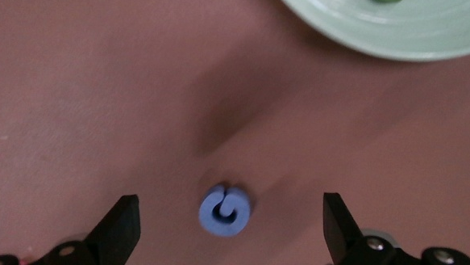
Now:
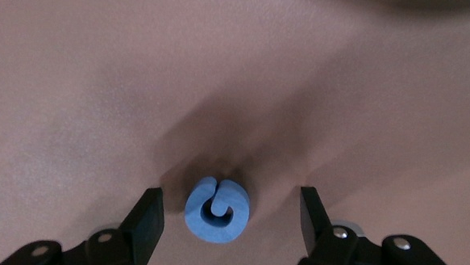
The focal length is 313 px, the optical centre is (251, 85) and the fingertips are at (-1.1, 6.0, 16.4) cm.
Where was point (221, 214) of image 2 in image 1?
[228, 214]
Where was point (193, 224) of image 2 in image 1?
[205, 222]
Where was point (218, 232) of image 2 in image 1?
[224, 228]
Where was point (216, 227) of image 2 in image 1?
[223, 224]
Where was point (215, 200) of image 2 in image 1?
[223, 204]
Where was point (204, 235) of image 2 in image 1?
[214, 230]
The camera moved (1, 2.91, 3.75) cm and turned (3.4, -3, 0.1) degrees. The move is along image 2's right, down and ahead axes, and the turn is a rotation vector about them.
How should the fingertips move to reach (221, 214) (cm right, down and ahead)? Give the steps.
In image 1: (228, 214)
Lens distortion: small
Corrected for the turn = (228, 214) rotated by (-3.4, 3, -0.1) degrees = (244, 236)
Parallax in x = 244 - 221 = 23 px
Pixels from centre = 244 - 251 = -7 px
Depth = (focal length * move right - pixels from centre * move ahead) / parallax = (313 * 1 - (-7) * 3.75) / 23 = (313 - (-26.25)) / 23 = 339.25 / 23 = 14.8 cm
Right of the camera = (x - centre x) * depth / focal length = (221 - 251) * 14.8 / 313 = -1.4 cm
Down from the camera = (y - centre y) * depth / focal length = (214 - 85) * 14.8 / 313 = 6.1 cm
From the fingertips = (right, down, depth) - fingertips = (-1.4, 6.1, 14.8) - (-1.1, 6.0, 16.4) = (-0.3, 0.1, -1.6) cm
Between the fingers? yes
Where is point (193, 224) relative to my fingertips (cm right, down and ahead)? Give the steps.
In image 1: (205, 222)
Lens distortion: small
Corrected for the turn = (205, 222) rotated by (-3.4, 3, -0.1) degrees = (221, 244)
Parallax in x = 221 - 193 = 28 px
Pixels from centre = 221 - 251 = -30 px
Depth = (focal length * move right - pixels from centre * move ahead) / parallax = (313 * 1 - (-30) * 3.75) / 28 = (313 - (-112.5)) / 28 = 425.5 / 28 = 15.2 cm
Right of the camera = (x - centre x) * depth / focal length = (193 - 251) * 15.2 / 313 = -2.8 cm
Down from the camera = (y - centre y) * depth / focal length = (224 - 85) * 15.2 / 313 = 6.8 cm
From the fingertips = (right, down, depth) - fingertips = (-2.8, 6.8, 15.2) - (-1.1, 6.0, 16.4) = (-1.7, 0.8, -1.2) cm
Between the fingers? yes
